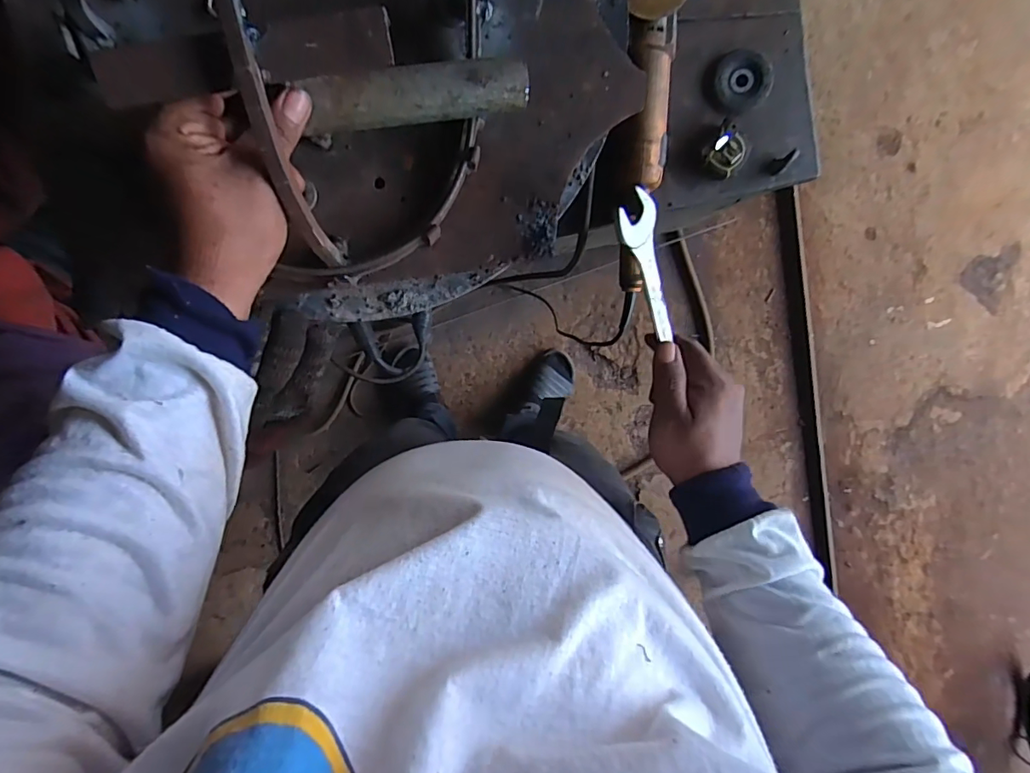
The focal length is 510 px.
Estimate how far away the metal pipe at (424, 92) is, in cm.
31.6
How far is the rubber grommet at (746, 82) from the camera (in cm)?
66.7
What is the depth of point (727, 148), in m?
0.65
